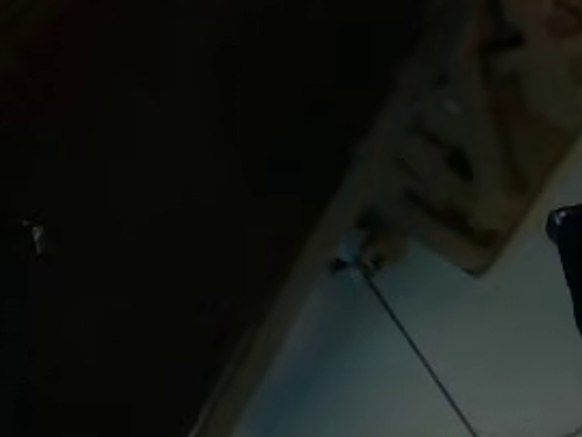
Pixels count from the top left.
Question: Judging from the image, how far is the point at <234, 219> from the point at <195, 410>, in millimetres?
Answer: 35 mm

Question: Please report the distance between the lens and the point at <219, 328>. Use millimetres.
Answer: 154 mm

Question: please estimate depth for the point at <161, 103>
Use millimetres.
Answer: 158 mm

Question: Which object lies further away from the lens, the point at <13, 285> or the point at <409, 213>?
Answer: The point at <409, 213>

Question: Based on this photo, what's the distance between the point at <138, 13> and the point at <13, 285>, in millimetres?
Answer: 78 mm

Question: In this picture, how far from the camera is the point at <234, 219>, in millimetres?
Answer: 151 mm

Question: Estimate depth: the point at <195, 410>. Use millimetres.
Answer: 158 mm

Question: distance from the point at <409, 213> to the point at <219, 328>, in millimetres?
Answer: 745 mm

